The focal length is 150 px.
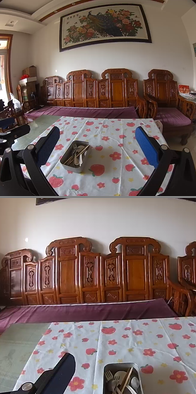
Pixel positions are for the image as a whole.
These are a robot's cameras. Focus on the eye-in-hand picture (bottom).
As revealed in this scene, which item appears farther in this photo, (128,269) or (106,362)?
(128,269)

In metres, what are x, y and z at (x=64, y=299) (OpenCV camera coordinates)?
(-0.364, 0.031, 1.617)

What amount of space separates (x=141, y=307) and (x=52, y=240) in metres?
1.20

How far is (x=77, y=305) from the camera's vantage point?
1.50 metres

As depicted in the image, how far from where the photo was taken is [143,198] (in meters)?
1.33

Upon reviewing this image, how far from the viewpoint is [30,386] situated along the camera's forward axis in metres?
0.07

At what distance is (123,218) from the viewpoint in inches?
56.61

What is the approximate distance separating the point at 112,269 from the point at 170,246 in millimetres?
669

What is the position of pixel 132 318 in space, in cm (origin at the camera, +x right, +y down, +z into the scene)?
(26.3, 17.3, 114.4)

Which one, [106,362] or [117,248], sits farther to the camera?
[117,248]

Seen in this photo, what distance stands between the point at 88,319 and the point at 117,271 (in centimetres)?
58.9

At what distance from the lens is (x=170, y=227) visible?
1.39 m

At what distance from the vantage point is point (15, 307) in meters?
1.64

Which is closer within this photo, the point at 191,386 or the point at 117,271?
the point at 191,386

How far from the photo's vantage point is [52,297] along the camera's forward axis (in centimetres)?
163.1

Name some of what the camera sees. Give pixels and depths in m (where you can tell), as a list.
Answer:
- strawberry-print tablecloth (162,339): 0.681 m
- metal fork (110,377): 0.484 m
- glass-topped table (0,360)

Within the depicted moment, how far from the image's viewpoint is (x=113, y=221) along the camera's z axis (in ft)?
4.79

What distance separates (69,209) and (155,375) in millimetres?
1673
